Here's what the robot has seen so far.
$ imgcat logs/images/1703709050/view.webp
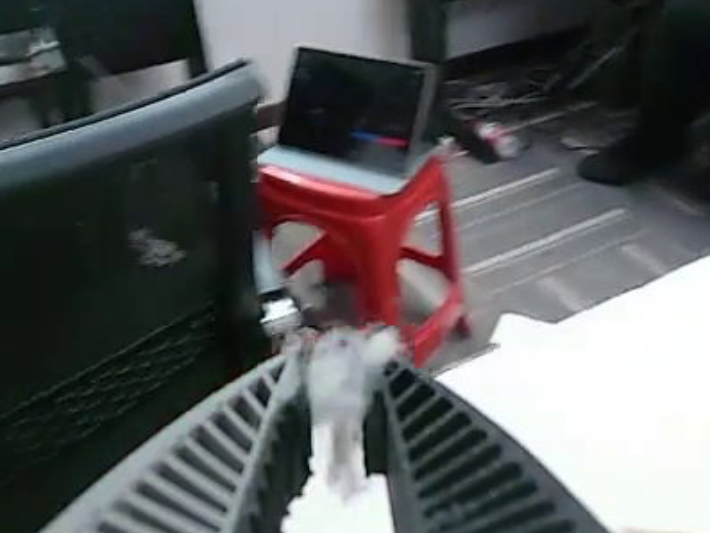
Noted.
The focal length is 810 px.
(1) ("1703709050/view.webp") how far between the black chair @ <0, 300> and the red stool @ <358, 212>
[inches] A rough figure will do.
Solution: 30
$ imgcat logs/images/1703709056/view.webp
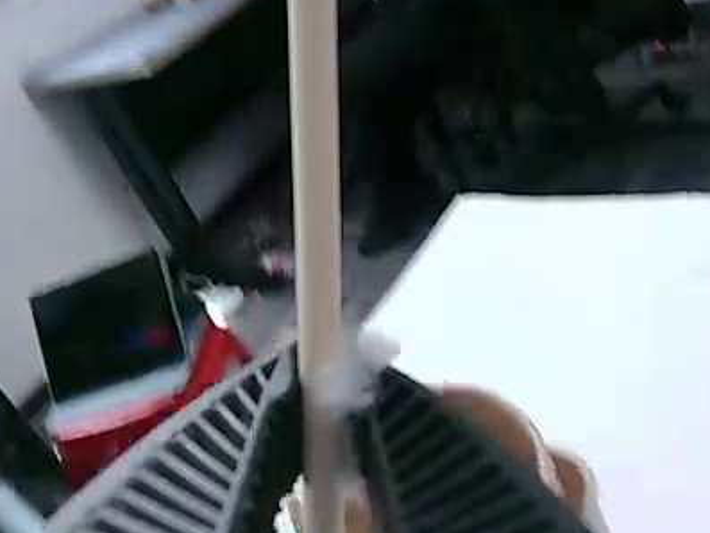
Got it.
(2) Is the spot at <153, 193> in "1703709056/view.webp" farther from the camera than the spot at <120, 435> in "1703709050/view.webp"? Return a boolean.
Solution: true
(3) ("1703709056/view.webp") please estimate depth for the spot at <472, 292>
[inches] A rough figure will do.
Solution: 24
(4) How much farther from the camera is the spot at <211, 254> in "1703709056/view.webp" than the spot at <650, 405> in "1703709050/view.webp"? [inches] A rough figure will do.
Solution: 69
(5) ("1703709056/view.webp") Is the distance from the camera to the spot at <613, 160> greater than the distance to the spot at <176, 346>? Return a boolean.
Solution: true
